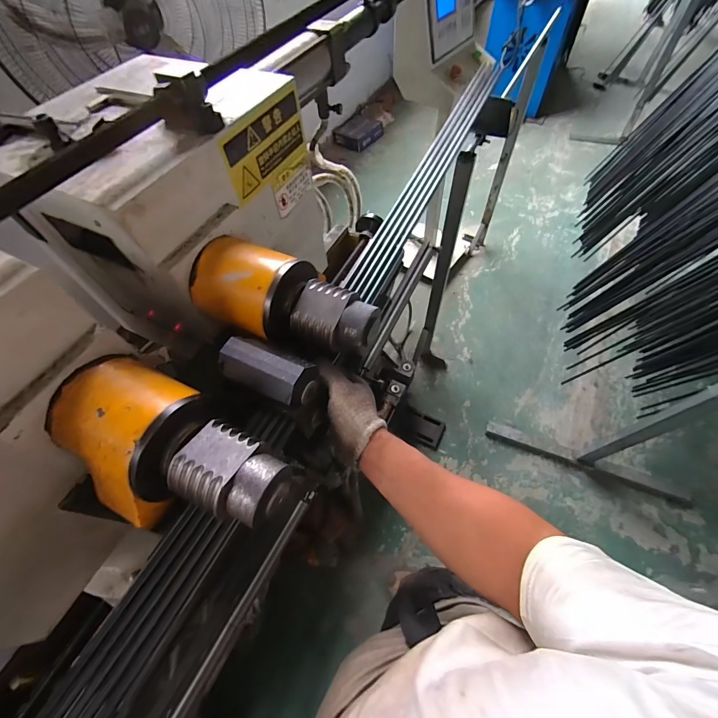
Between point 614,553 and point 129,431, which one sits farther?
point 614,553

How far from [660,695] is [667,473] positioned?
168.1cm

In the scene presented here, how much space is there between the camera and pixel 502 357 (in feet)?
5.848

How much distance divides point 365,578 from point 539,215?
2.438 meters

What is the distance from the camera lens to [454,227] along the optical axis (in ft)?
3.685

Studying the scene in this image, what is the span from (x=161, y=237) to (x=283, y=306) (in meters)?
0.180

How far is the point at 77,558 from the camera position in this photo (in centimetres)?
49.8

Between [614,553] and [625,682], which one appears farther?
[614,553]

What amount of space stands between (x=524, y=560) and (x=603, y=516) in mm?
1365

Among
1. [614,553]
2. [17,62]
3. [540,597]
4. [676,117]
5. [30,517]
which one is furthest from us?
[676,117]

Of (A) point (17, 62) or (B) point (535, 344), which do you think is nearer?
(A) point (17, 62)

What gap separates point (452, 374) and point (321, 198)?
40.04 inches

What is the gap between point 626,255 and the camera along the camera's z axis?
4.309 ft

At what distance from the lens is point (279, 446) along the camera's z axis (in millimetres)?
429

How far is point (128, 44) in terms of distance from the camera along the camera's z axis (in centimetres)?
108.1

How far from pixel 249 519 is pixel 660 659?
30.9 centimetres

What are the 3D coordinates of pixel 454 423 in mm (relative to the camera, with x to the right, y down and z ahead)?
(448, 302, 1602)

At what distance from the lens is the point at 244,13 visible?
3.777 feet

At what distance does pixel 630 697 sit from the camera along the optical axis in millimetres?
180

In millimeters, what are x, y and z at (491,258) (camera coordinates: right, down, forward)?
(824, -625, 2146)

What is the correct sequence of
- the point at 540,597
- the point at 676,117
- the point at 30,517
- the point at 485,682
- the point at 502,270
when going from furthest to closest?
1. the point at 502,270
2. the point at 676,117
3. the point at 30,517
4. the point at 540,597
5. the point at 485,682

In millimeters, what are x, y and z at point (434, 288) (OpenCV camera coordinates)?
(302, -278, 1372)

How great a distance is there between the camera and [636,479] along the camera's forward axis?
1.406 metres
